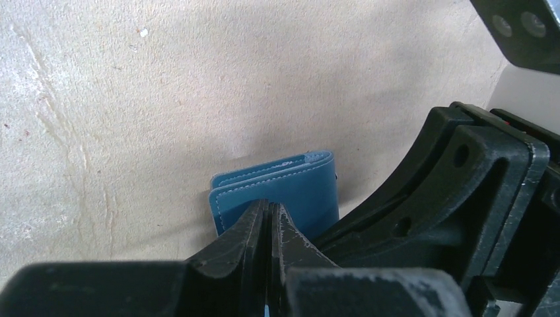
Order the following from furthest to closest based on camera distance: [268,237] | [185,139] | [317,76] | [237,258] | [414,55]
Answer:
[414,55] → [317,76] → [185,139] → [268,237] → [237,258]

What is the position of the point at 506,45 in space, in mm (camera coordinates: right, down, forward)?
(90, -46, 114)

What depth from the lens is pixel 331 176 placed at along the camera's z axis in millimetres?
171

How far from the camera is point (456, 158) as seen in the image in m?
0.099

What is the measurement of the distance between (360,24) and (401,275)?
172 mm

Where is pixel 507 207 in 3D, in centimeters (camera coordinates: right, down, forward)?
(7.1, 1.5, 9.0)

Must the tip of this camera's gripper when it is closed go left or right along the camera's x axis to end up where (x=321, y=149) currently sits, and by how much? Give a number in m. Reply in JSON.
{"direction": "right", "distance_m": 0.031}

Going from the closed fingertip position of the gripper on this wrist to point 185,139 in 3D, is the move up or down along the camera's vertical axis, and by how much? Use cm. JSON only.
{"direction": "up", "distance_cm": 3.5}

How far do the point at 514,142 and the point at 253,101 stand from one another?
0.114 meters

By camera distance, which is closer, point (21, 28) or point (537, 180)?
point (537, 180)

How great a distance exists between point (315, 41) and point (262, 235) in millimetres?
116

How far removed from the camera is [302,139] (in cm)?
17.5

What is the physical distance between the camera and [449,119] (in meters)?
0.112

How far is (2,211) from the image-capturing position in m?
0.119

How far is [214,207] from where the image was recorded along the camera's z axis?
139 mm

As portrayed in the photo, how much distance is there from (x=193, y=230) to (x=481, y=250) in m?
0.135

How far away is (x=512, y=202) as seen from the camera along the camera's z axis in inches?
3.50

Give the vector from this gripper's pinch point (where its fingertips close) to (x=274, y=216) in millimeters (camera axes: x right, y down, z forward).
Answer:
(3, -2, -33)

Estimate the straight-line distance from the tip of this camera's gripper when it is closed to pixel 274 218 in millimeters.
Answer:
36

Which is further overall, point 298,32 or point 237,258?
point 298,32

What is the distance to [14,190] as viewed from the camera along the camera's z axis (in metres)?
0.119

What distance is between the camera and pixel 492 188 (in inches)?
3.52

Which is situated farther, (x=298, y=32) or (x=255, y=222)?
(x=298, y=32)

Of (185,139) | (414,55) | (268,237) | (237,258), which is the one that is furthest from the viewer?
(414,55)

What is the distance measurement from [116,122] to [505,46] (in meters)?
0.170

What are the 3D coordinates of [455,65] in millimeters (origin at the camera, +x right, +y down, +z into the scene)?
(133, -73, 218)

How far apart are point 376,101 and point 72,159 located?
175mm
